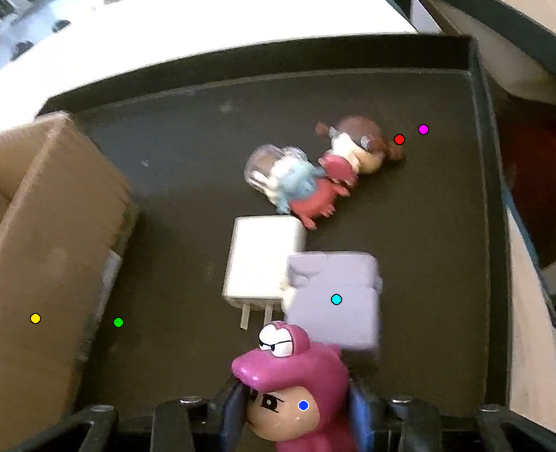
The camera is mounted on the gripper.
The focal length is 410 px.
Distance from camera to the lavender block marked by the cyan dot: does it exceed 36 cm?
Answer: No.
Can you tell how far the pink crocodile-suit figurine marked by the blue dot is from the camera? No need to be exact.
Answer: 11 cm.
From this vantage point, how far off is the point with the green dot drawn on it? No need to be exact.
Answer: 25 cm.
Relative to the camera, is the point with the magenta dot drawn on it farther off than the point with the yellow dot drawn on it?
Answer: Yes.
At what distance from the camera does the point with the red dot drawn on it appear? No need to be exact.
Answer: 26 cm.
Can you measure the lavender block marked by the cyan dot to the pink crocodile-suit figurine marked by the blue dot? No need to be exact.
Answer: 7 cm.
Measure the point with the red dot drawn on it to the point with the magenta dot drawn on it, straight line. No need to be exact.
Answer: 2 cm.
